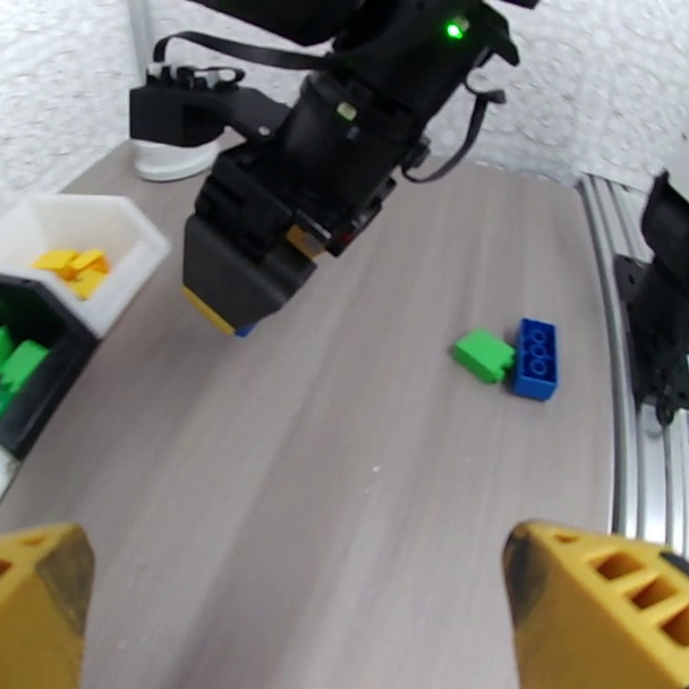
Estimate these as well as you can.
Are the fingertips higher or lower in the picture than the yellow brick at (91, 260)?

Lower.

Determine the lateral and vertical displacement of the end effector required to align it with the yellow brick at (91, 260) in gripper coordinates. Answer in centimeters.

18.8 centimeters left; 5.0 centimeters down.

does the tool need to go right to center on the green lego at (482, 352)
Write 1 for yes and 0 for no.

1

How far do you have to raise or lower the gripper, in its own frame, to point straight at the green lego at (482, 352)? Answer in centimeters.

8.4 centimeters down.

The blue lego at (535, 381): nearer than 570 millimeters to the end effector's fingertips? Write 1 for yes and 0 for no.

1

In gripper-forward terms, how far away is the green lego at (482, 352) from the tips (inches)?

9.0 inches.

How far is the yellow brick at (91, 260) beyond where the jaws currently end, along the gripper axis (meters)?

0.344 meters.

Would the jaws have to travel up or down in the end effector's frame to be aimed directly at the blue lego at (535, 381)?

Down.

